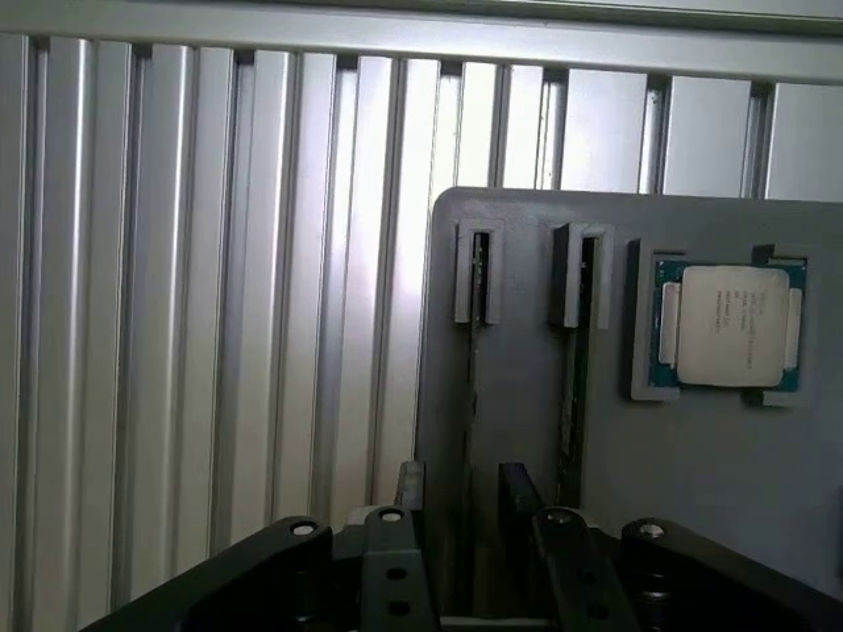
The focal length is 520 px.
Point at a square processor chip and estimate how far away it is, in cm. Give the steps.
Pixel: (727, 321)
Opposite edges: (654, 322), (799, 327)
Size in the image = √((799 - 654)² + (327 - 322)²) = 145 px
Actual size ≈ 5.1 cm
Depth = focal length × actual size / size in the image = 520 × 5.1 / 145 = 18.3 cm
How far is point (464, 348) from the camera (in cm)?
19.6
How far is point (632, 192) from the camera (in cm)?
19.6
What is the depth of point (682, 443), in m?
0.195
